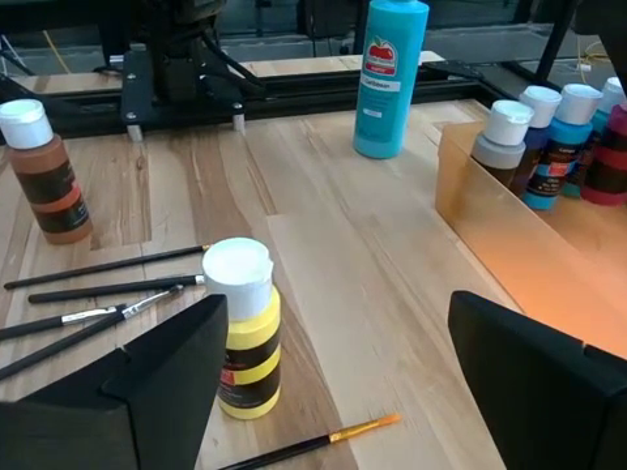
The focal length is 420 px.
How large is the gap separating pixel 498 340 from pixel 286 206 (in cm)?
28.3

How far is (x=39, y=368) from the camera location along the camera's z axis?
0.761ft

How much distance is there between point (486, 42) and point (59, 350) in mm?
3905

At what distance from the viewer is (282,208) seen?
35.6 cm

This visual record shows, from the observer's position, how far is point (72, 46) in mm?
2591

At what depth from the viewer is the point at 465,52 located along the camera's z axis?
328.2 cm

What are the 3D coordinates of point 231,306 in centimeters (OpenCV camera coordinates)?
(-3.2, 2.8, 16.3)

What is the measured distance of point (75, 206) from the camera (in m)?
0.30

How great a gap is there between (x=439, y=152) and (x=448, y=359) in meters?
0.17

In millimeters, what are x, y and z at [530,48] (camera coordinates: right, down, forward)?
(1736, -1489, 3383)

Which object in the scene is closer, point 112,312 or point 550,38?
point 112,312

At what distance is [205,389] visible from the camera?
0.09m

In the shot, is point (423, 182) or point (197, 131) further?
point (197, 131)

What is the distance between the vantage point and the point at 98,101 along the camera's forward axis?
1.500ft

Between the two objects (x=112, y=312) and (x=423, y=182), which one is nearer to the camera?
(x=112, y=312)

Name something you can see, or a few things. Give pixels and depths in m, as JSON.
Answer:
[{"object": "yellow bottle", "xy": [241, 327], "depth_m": 0.170}]

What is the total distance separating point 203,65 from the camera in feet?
1.49

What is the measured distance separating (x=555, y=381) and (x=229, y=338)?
128 mm
